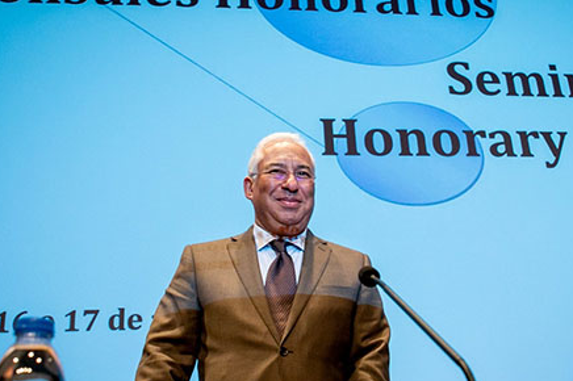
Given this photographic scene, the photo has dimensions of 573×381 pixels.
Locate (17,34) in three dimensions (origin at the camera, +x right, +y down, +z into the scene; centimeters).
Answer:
(-98, -57, 266)

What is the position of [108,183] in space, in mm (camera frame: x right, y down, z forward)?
(-611, -22, 2437)

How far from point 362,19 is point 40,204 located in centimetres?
141

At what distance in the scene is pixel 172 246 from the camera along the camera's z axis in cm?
234

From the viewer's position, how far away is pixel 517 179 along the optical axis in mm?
2540

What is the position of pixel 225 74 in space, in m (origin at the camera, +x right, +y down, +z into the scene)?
(-0.23, -0.43, 2.63)

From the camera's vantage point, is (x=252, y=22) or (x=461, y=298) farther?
(x=252, y=22)

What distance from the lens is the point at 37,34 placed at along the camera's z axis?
8.76 feet

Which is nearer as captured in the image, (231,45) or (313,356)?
(313,356)

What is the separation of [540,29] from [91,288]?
6.80 feet

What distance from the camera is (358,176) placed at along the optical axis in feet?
8.17

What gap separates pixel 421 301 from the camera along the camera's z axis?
90.8 inches

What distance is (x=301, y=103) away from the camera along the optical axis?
2586 mm

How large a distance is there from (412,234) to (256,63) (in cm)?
88

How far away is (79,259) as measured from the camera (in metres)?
2.32

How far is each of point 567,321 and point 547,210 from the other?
0.42 metres

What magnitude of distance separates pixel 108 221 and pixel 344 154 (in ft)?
2.82

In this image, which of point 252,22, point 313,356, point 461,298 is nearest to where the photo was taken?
point 313,356

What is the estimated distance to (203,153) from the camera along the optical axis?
2482 mm

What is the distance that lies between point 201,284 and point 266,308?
8.3 inches

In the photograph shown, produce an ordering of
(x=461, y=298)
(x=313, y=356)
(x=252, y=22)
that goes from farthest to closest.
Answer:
(x=252, y=22) → (x=461, y=298) → (x=313, y=356)

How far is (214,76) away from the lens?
2629mm

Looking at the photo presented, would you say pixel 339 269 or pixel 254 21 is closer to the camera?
pixel 339 269
